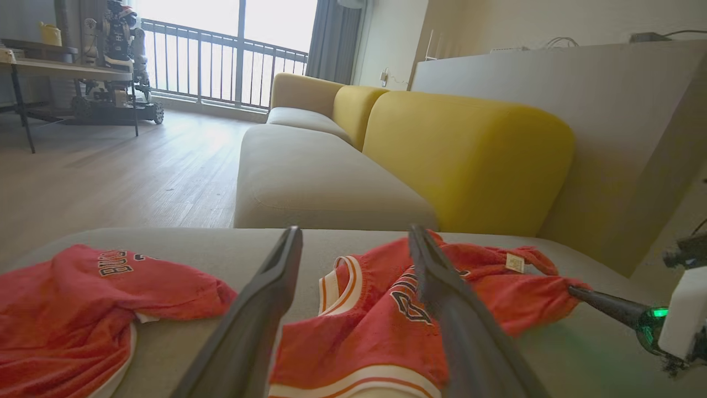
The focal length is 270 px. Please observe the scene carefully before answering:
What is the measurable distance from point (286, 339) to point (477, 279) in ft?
0.897

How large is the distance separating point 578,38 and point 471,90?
418 mm

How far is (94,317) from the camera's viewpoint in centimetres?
20.9

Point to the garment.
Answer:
(359, 332)

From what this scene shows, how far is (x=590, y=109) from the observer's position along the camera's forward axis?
72.0 centimetres

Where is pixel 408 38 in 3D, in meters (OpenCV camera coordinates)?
(0.391, -1.036, 1.832)

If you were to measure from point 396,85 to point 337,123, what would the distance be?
554 mm

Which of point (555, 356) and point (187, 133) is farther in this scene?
point (187, 133)

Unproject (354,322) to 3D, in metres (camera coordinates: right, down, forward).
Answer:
(0.003, 0.125, 0.254)

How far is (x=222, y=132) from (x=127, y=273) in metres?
2.405

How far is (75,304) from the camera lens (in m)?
0.207

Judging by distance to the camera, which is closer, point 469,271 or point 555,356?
point 555,356

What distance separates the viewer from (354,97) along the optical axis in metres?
1.879

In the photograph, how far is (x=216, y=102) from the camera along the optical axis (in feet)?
10.043

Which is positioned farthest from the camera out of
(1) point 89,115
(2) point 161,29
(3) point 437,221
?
(2) point 161,29

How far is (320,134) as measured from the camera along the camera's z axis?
1.474m

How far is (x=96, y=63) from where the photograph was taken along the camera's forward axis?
187.2cm

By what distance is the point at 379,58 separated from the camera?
2324 mm
